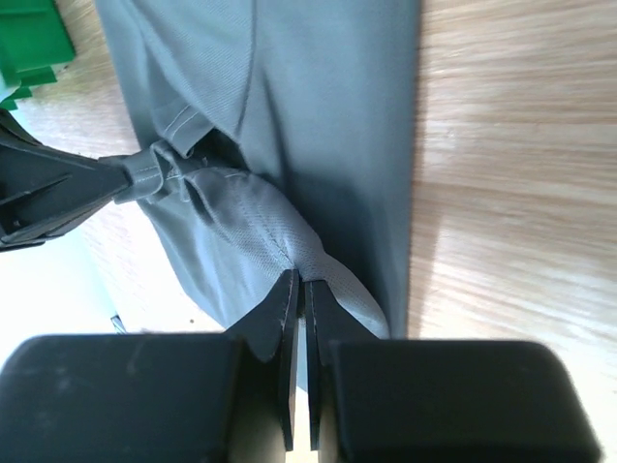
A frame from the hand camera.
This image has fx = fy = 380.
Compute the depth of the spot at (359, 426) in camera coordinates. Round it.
Approx. 3 centimeters

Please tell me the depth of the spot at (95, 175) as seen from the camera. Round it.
Approx. 24 centimeters

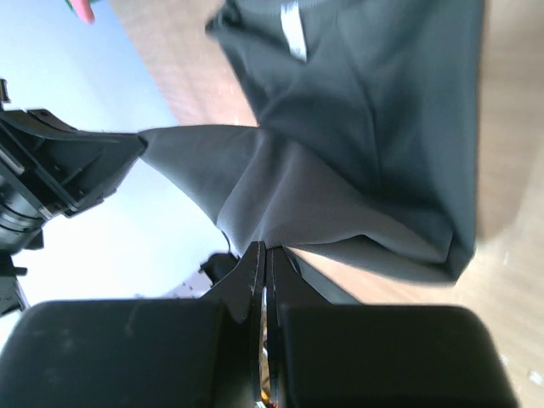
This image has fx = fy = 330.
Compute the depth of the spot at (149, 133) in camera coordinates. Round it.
Approx. 29 centimeters

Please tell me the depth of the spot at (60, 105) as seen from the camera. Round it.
Approx. 66 centimeters

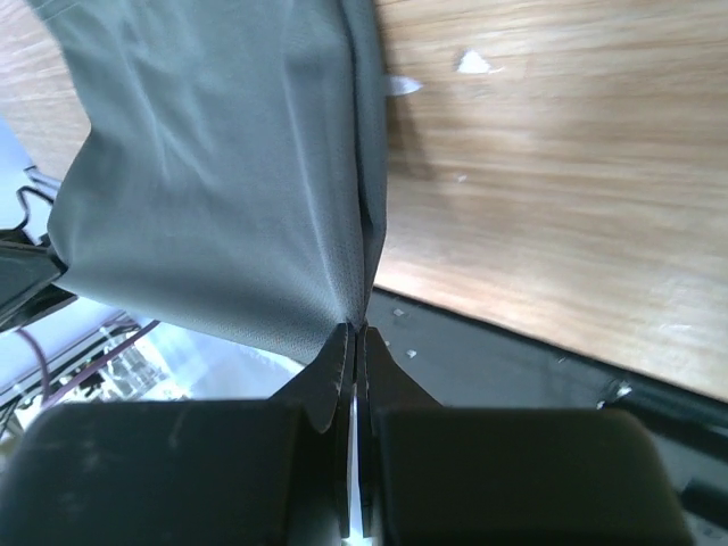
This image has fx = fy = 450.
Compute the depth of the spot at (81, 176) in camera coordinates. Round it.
Approx. 27 centimeters

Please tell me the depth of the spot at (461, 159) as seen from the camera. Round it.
Approx. 14 centimeters

